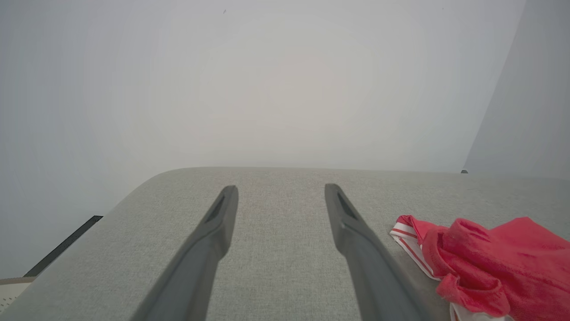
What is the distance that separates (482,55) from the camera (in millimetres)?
588

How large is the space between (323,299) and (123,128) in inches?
28.96

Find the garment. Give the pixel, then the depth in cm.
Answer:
(494, 268), 17.0 cm

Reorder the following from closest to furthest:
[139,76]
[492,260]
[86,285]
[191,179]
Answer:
1. [492,260]
2. [86,285]
3. [191,179]
4. [139,76]

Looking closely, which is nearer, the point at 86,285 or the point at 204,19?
the point at 86,285

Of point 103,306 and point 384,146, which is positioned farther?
point 384,146

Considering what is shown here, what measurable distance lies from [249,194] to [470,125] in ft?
2.413

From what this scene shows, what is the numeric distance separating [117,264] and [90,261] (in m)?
0.043

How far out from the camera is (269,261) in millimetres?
262

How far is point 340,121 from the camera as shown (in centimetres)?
67.0

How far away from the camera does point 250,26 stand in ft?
1.793

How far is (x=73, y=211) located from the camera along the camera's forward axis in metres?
0.757

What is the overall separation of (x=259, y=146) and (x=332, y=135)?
0.232 metres

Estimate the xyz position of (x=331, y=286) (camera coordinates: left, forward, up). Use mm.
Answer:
(-51, 233, -143)

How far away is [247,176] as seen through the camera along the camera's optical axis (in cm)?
45.4

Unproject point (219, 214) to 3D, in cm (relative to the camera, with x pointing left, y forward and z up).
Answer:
(2.5, 8.5, -2.4)

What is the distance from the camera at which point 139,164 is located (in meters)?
0.725

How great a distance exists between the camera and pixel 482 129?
0.672 m
